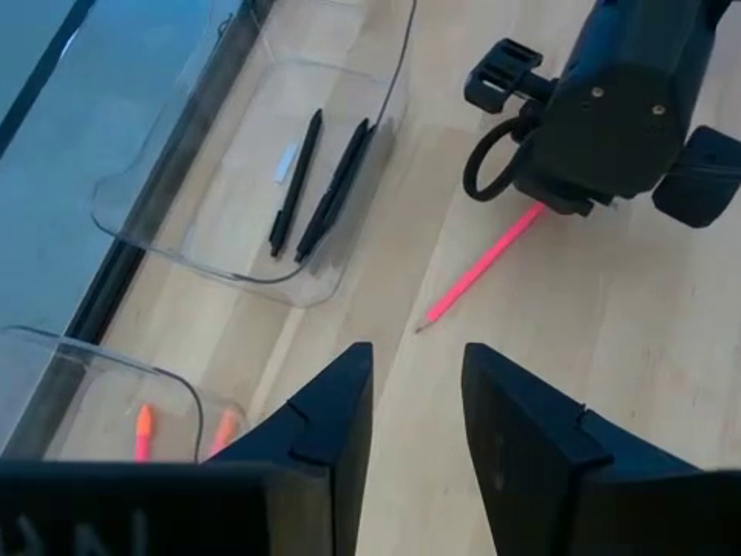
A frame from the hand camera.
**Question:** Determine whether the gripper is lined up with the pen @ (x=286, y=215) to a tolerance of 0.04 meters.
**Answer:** no

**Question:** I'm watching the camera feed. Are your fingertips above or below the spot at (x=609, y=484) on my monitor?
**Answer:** The fingertips appear above the spot at (x=609, y=484) in the frame.

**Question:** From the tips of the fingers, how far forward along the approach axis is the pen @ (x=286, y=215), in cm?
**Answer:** Close to 33.3 centimeters.

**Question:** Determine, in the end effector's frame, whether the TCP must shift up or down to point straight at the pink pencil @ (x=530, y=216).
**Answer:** To aim directly at the pink pencil @ (x=530, y=216), the end effector must shift, in its own frame, down.

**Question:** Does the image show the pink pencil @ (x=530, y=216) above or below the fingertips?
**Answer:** In the image, the pink pencil @ (x=530, y=216) is above the fingertips.

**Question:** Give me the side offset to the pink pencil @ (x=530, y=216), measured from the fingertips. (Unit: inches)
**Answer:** Roughly 4.6 inches right for the pink pencil @ (x=530, y=216).

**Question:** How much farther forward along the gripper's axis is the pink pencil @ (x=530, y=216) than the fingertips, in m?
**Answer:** That'd be 0.311 meters.

